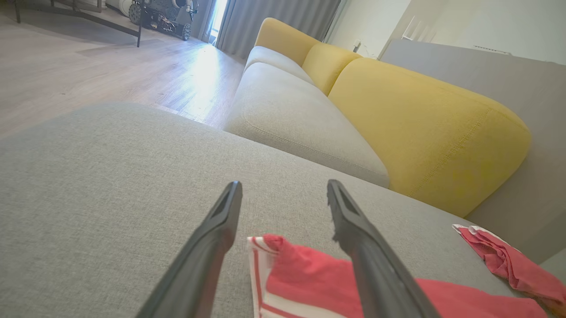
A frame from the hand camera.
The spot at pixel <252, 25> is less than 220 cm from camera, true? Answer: nope
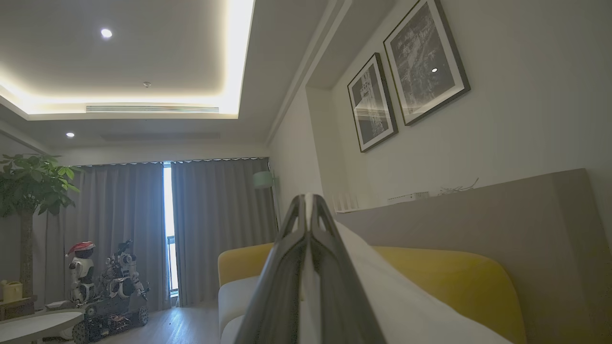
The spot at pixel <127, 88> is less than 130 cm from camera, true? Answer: nope
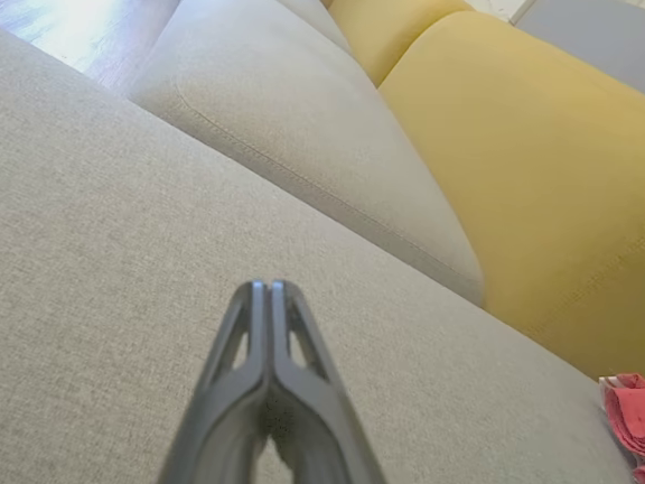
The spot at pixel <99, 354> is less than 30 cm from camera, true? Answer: yep
